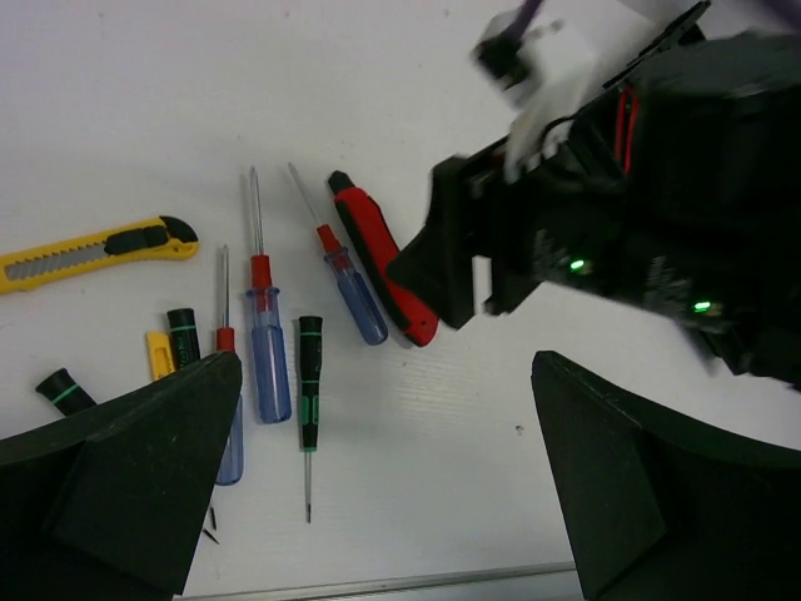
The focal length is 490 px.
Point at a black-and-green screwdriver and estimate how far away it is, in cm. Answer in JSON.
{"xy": [309, 324], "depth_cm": 35.5}
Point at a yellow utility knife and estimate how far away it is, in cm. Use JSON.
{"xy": [159, 237], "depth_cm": 32.0}
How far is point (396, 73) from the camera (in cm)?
45.7
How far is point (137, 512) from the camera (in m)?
0.093
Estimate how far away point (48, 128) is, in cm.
31.4
